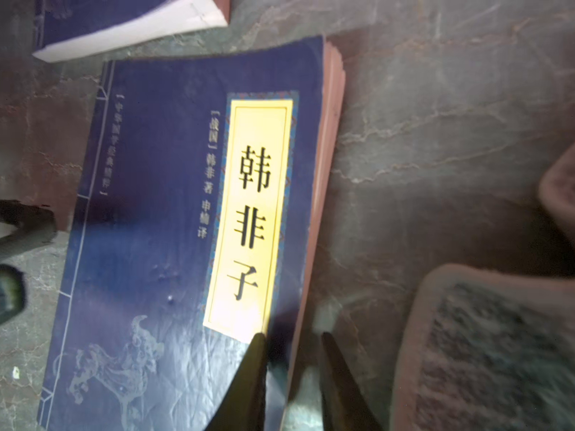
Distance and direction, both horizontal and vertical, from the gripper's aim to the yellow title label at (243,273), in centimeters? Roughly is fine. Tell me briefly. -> Adjust 2 centimetres to the left and 2 centimetres up.
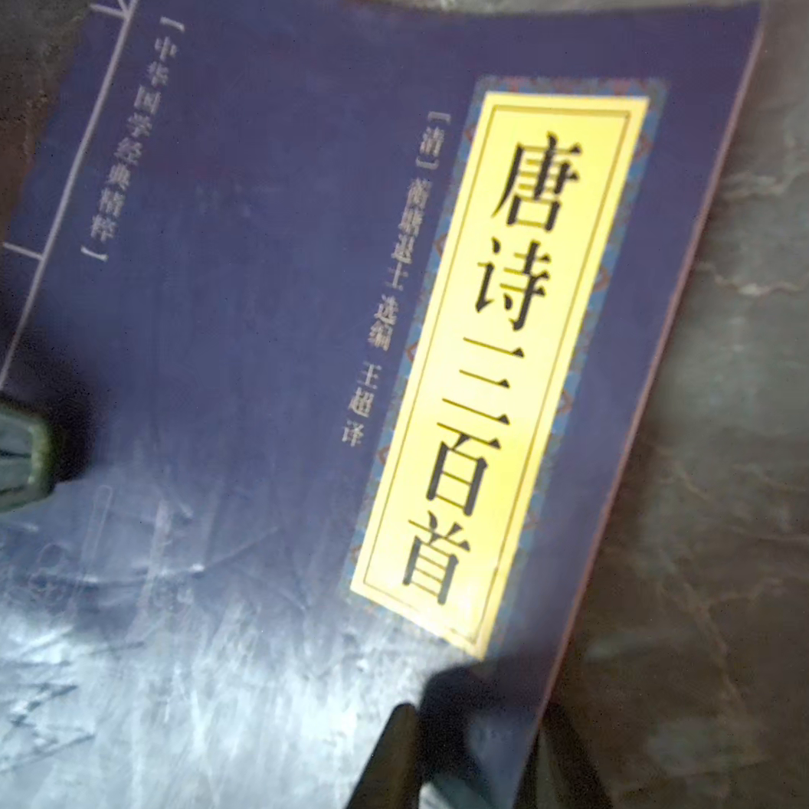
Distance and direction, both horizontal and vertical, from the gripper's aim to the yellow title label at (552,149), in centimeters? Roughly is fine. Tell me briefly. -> Adjust 1 centimetre to the right and 9 centimetres up.
